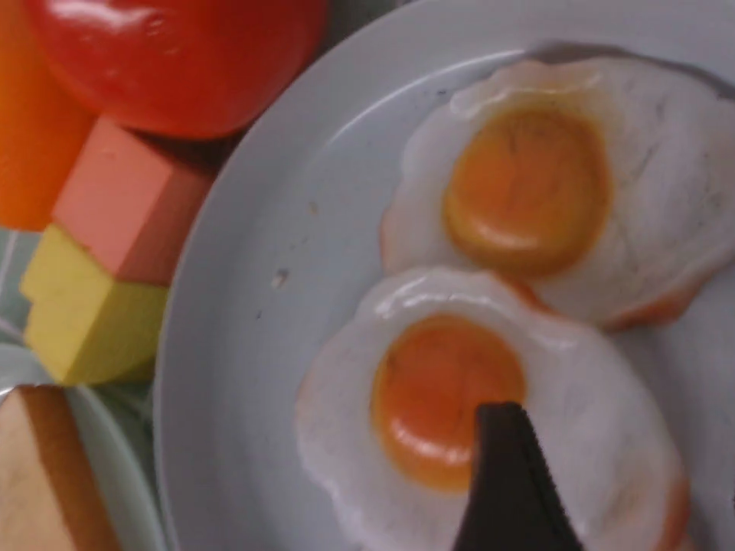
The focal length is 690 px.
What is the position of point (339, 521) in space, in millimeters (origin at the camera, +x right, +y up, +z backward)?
(-7, -61, -172)

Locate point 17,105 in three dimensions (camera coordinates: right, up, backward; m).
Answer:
(-0.102, 0.050, -0.204)

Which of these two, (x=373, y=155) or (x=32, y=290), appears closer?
(x=373, y=155)

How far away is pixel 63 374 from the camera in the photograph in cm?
20.6

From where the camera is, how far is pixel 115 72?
0.557 feet

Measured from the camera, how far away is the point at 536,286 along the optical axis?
160mm

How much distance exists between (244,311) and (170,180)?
43 millimetres

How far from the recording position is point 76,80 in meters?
0.18

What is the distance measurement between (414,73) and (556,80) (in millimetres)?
38

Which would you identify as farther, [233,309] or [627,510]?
[233,309]

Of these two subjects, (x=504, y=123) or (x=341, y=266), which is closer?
(x=504, y=123)

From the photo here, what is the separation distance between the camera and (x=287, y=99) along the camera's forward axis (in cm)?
19.1

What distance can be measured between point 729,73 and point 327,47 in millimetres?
107

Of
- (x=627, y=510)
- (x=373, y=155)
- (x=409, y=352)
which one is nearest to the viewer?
(x=627, y=510)

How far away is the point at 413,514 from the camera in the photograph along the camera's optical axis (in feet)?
0.54

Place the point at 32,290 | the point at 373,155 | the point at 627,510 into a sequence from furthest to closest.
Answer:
the point at 32,290 → the point at 373,155 → the point at 627,510

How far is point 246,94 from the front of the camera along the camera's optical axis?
0.18 metres

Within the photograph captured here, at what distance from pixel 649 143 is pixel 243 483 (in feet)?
0.45

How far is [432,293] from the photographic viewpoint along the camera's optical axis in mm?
169

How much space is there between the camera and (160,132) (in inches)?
7.55

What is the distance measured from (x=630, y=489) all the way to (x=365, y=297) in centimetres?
7.5

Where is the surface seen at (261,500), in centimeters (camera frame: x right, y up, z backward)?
(-3.0, -6.4, -19.6)

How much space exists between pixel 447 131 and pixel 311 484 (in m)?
0.10
